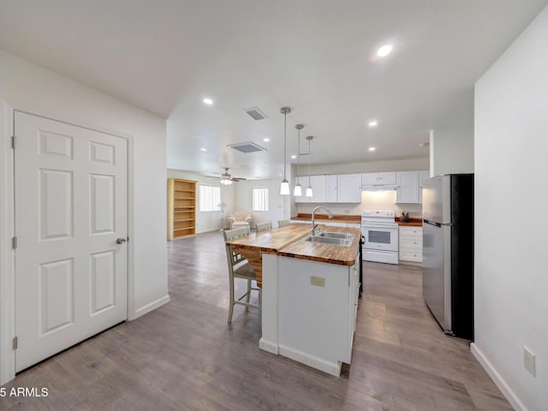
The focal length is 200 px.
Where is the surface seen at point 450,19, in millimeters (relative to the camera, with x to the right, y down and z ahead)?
(1085, -1138, 1143)

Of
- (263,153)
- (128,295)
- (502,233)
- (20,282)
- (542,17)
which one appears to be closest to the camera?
(542,17)

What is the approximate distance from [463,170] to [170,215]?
7724 mm

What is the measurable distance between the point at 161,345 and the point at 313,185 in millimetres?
4546

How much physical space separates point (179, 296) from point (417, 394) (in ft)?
9.32

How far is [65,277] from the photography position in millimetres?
1961

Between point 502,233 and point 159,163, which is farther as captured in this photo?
point 159,163

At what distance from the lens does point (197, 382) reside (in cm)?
158

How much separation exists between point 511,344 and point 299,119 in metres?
2.85

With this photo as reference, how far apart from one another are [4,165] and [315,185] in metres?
4.98

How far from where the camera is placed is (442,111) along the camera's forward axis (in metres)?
2.28

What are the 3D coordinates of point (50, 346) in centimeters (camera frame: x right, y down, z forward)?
(-192, 122, 189)

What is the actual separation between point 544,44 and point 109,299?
158 inches

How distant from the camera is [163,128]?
9.02 feet

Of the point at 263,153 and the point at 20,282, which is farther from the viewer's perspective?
the point at 263,153

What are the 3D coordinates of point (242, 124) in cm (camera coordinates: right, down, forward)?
(-43, -116, 290)

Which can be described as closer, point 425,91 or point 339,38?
point 339,38

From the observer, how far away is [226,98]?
2.18 meters

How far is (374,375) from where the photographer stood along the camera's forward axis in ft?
5.07

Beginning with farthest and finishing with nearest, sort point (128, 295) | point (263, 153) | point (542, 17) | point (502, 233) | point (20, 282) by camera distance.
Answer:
1. point (263, 153)
2. point (128, 295)
3. point (20, 282)
4. point (502, 233)
5. point (542, 17)

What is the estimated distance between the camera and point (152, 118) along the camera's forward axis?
2627mm

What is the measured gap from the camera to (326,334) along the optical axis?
1.61m

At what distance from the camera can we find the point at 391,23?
3.91 feet
